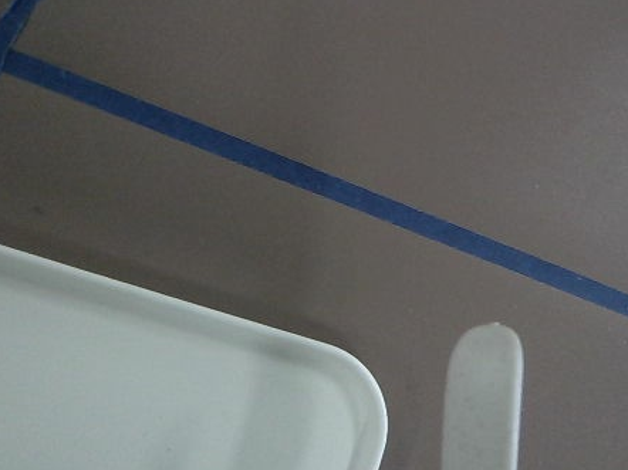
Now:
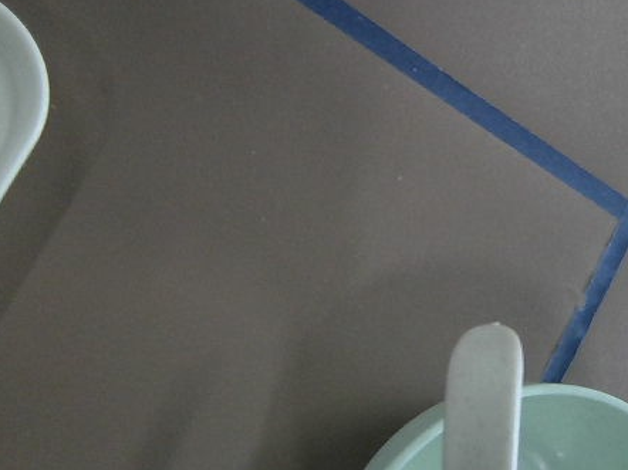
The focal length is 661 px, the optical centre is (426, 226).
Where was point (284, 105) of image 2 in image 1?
[537, 365]
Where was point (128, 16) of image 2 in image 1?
[415, 326]
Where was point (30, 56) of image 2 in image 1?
[364, 383]
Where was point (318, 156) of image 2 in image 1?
[570, 400]
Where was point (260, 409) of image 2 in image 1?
out of view
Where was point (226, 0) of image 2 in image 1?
[480, 294]
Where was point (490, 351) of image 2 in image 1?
moved
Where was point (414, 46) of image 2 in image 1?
[623, 289]
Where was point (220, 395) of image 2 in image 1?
out of view
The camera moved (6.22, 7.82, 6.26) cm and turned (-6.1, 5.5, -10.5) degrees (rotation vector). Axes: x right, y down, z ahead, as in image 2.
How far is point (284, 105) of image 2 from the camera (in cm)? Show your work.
In image 1: (537, 365)
Lens distortion: small
Without the rotation = (537, 365) rotated by (6.1, -5.5, 10.5) degrees = (452, 304)
Shift in y = 304 - 105 = 199 px
Pixels from centre = 304 - 226 = 78 px
Depth = (focal length * move down - pixels from centre * move ahead) / shift = (661 * 7.82 - 78 * 6.26) / 199 = (5169.02 - 488.28) / 199 = 4680.74 / 199 = 23.5 cm
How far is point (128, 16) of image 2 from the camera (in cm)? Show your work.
In image 1: (415, 326)
Lens distortion: small
Without the rotation = (415, 326) rotated by (6.1, -5.5, 10.5) degrees = (340, 246)
Shift in y = 246 - 16 = 230 px
Pixels from centre = 246 - 226 = 20 px
Depth = (focal length * move down - pixels from centre * move ahead) / shift = (661 * 7.82 - 20 * 6.26) / 230 = (5169.02 - 125.2) / 230 = 5043.82 / 230 = 21.9 cm
